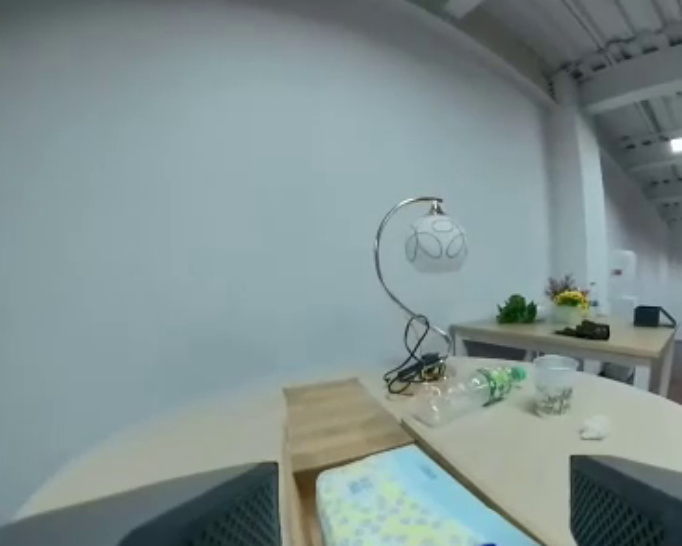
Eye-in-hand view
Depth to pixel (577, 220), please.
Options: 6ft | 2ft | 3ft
6ft
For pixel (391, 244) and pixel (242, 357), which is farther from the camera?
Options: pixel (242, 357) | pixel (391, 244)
pixel (391, 244)
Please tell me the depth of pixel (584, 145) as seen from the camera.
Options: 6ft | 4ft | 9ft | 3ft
6ft
